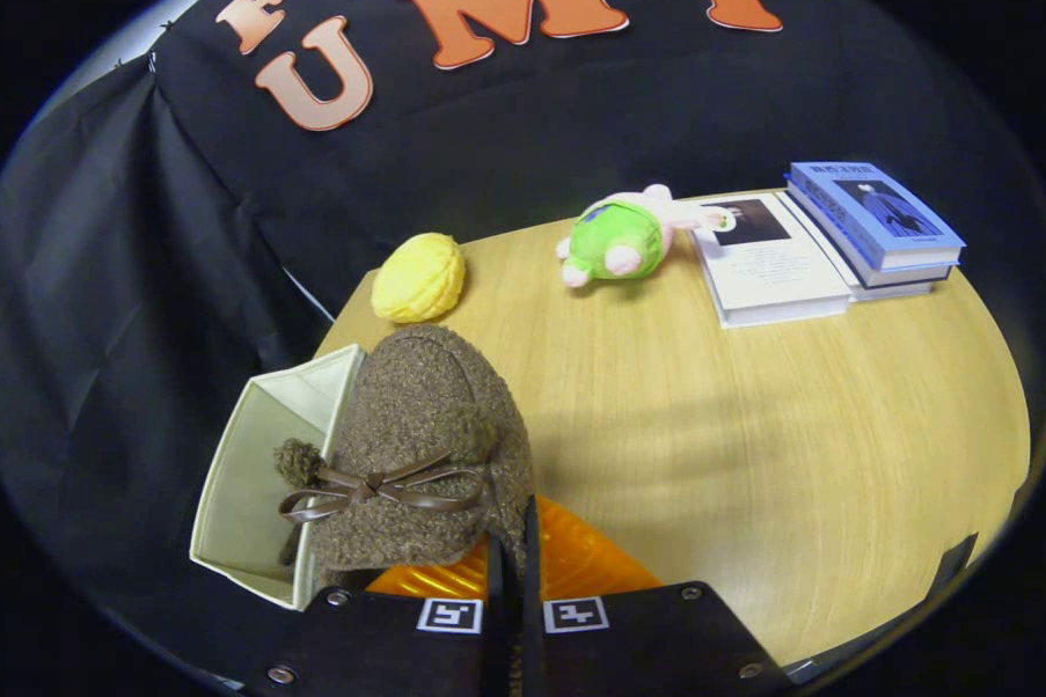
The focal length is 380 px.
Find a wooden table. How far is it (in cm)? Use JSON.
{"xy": [783, 431], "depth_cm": 27.2}
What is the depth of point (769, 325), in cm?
35.5
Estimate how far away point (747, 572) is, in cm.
20.1
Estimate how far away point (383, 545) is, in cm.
9.5
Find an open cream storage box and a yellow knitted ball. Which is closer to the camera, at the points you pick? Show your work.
Open cream storage box: at (250, 489), depth ≈ 31.1 cm
Yellow knitted ball: at (419, 277), depth ≈ 54.8 cm
Depths: 31.1 < 54.8
Answer: open cream storage box
